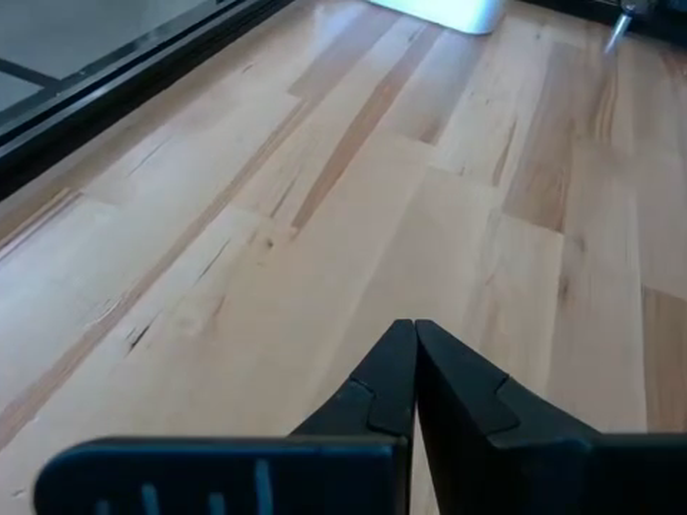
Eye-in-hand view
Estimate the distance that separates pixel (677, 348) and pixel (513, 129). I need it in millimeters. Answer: about 187 mm
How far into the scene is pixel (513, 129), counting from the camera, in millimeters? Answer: about 334 mm
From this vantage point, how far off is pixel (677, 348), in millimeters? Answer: about 216 mm
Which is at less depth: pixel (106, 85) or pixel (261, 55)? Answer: pixel (106, 85)
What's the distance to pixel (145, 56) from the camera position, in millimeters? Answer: about 319 mm
